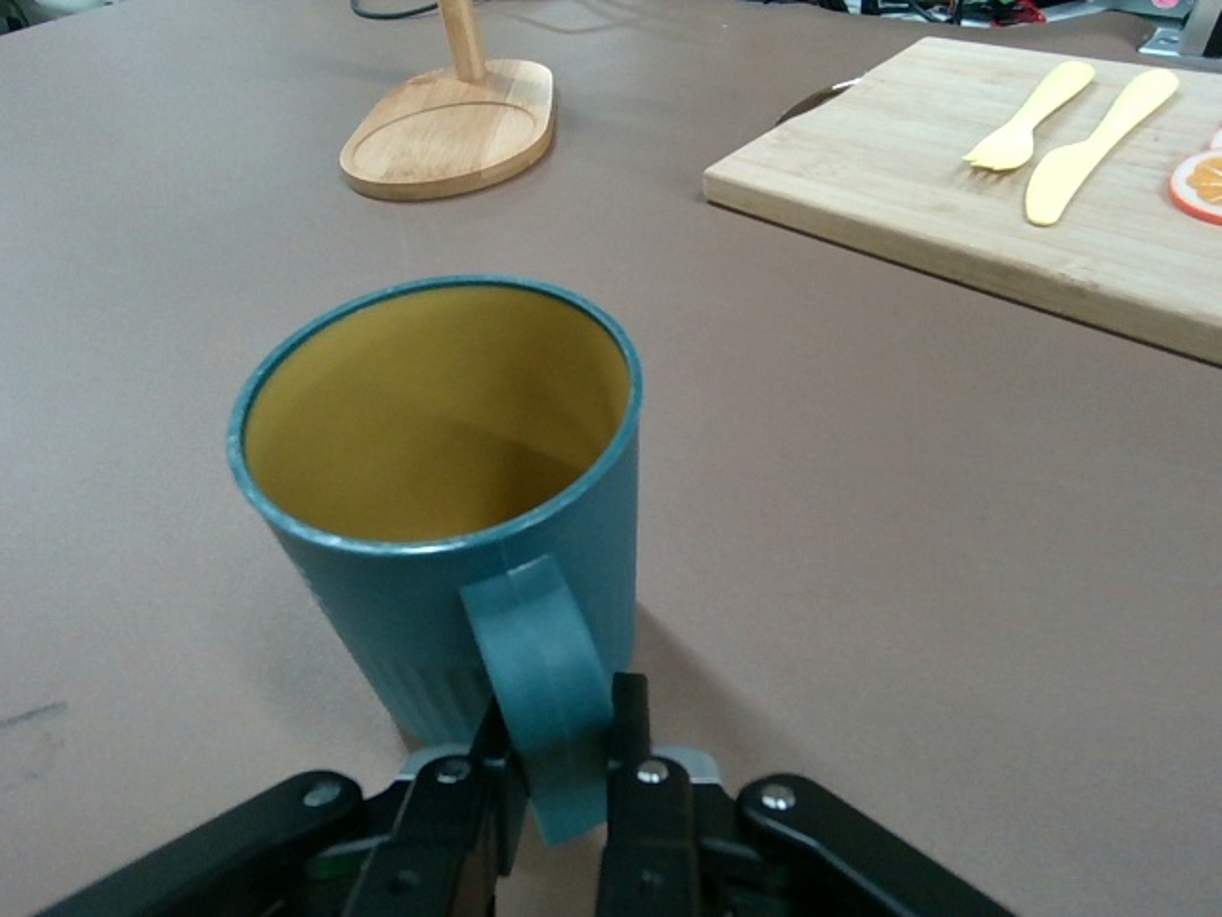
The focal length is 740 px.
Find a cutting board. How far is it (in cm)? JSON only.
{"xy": [867, 172], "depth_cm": 36.8}
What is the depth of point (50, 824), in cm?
19.6
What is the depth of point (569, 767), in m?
0.133
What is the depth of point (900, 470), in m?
0.250
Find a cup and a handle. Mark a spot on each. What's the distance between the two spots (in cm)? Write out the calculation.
Cup: pixel (434, 440), depth ≈ 19.0 cm
Handle: pixel (1066, 77), depth ≈ 40.2 cm
Difference across the image ≈ 35.9 cm
Depth difference = 40.2 − 19.0 = 21.2 cm
Distance = √(difference across the image² + depth difference²) = √(35.9² + 21.2²) = 41.7 cm
